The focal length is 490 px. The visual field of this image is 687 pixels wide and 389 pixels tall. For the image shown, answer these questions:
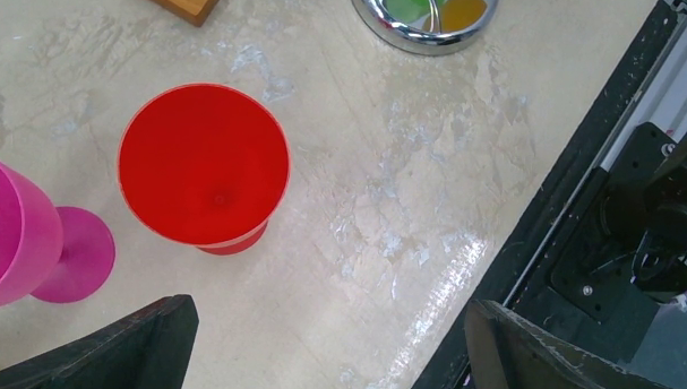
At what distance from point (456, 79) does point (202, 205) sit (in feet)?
0.877

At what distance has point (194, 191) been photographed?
32.9 cm

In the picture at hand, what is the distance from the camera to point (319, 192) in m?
0.422

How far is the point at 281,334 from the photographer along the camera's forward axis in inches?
15.51

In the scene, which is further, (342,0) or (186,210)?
(342,0)

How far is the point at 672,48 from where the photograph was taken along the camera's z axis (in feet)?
1.694

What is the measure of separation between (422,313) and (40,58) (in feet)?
1.249

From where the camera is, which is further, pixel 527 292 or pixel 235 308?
pixel 527 292

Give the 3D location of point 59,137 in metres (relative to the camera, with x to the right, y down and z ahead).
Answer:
(-0.227, -0.045, 0.395)

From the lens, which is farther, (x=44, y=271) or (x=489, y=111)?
(x=489, y=111)

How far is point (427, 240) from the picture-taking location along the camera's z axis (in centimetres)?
43.0

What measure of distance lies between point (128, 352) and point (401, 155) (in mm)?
359

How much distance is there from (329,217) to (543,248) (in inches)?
8.03

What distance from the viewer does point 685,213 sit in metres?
0.338

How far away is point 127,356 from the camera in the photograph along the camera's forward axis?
10.2 centimetres

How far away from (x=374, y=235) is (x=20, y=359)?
11.41 inches

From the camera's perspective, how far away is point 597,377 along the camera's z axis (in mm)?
81

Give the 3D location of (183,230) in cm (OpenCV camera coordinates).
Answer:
(-9.1, 2.1, 27.9)

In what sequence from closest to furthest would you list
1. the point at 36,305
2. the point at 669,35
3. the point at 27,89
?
the point at 36,305, the point at 27,89, the point at 669,35

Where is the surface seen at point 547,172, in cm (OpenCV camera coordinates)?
(19.6, -2.1, 46.4)

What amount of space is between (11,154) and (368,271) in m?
0.299

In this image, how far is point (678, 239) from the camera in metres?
0.357

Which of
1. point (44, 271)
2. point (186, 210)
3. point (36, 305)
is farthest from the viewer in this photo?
point (36, 305)
